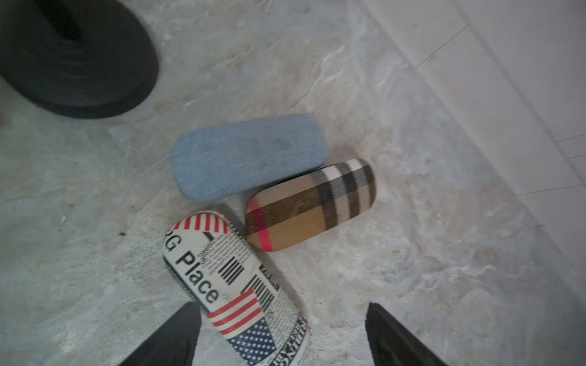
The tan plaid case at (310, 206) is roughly 5.8 centimetres across.
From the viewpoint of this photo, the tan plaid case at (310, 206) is 20.0 centimetres away.
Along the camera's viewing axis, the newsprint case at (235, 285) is 16.6 centimetres out.
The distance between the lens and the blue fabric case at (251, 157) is 19.0 centimetres.
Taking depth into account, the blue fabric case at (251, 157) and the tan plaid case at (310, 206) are 7.2 centimetres apart.
